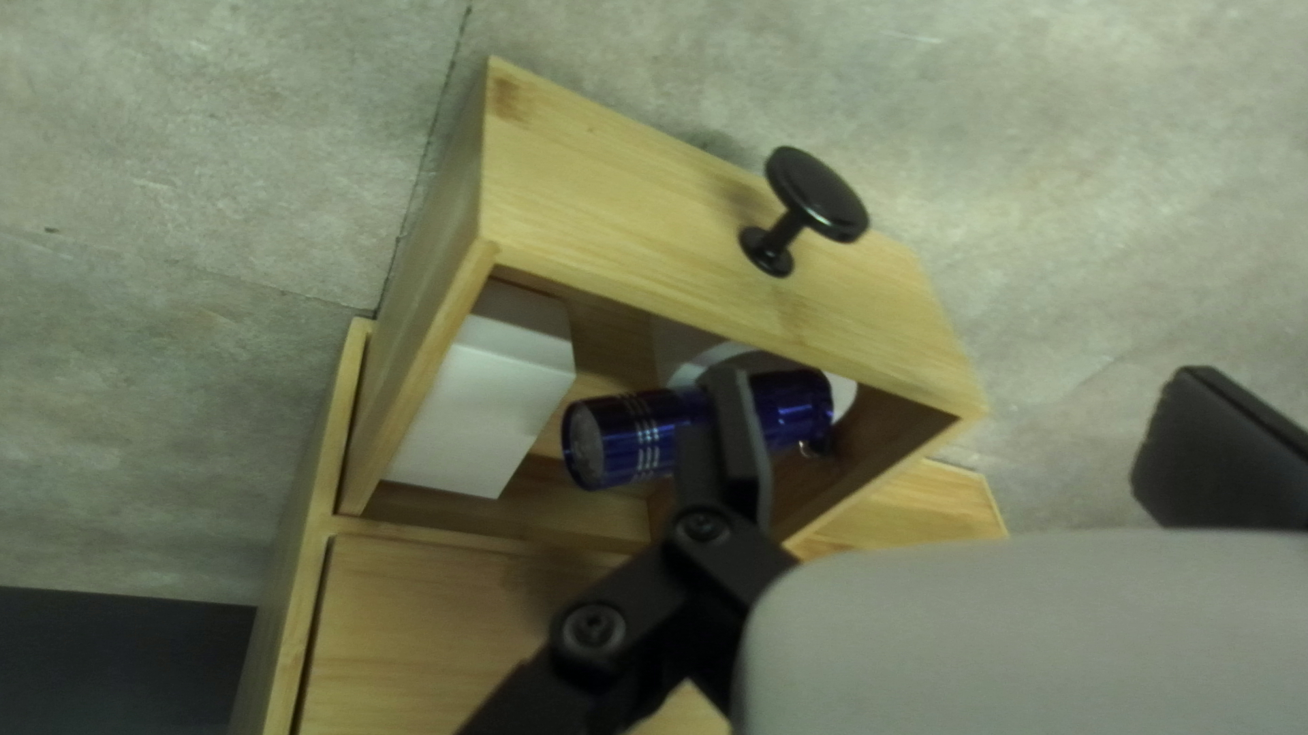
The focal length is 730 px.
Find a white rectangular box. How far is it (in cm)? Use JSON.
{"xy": [483, 395], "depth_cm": 20.8}
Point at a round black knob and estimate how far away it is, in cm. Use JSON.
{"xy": [814, 196], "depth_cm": 17.2}
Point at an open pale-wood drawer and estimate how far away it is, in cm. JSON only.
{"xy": [612, 192], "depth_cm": 17.3}
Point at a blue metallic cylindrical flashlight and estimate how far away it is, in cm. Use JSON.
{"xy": [620, 438], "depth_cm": 19.7}
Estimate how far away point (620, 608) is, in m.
0.097
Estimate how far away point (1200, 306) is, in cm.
30.3
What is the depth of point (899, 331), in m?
0.208
